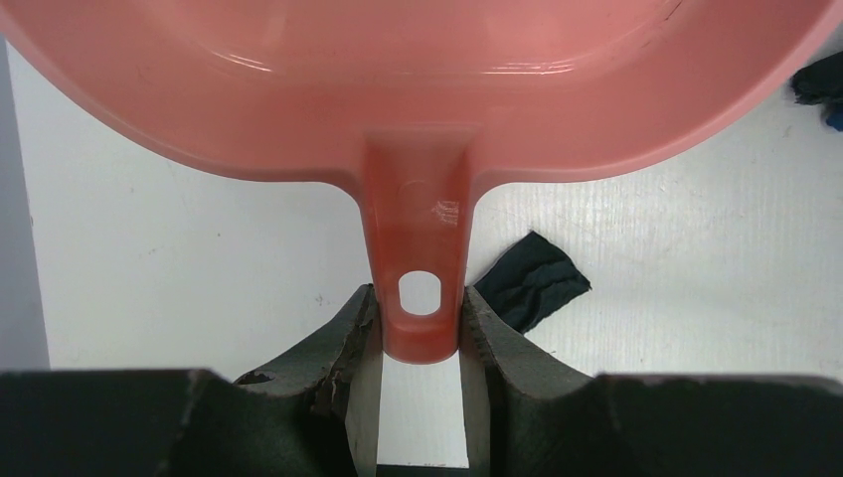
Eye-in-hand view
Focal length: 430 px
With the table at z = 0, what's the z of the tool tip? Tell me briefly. The drop is 144 millimetres.
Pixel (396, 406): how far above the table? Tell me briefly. Its height is 0 millimetres.
